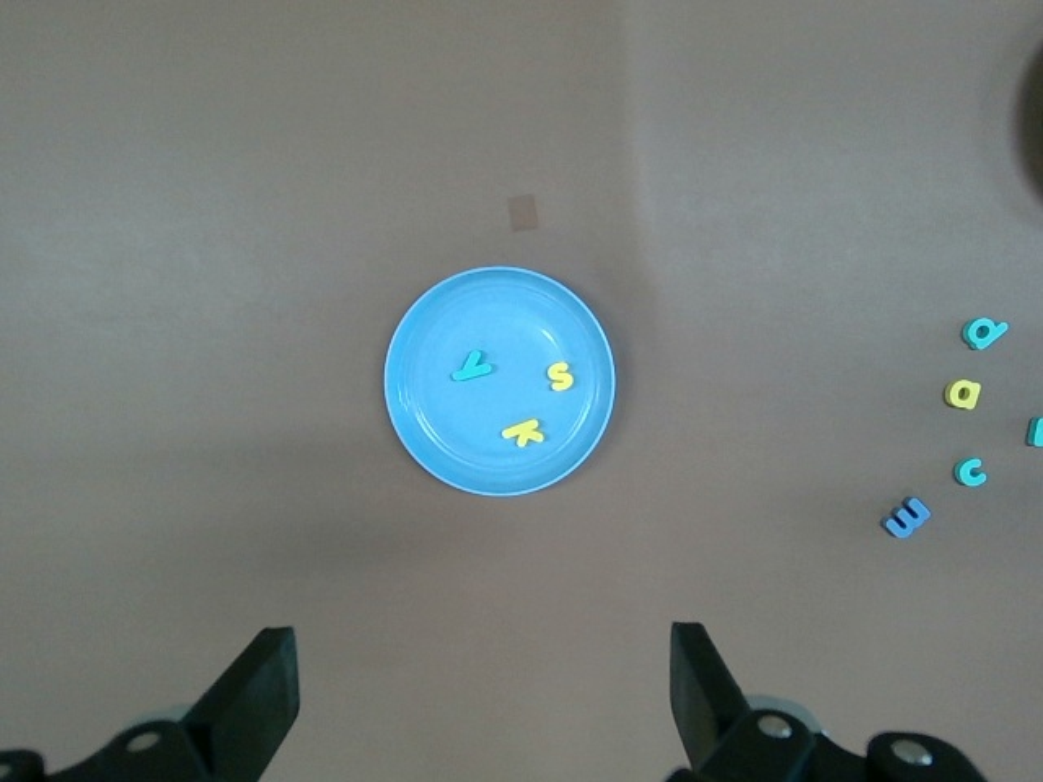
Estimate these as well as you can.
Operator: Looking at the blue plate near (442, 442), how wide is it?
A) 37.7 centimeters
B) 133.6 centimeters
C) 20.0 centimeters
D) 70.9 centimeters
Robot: C
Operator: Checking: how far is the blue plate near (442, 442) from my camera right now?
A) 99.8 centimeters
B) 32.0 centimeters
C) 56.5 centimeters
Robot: C
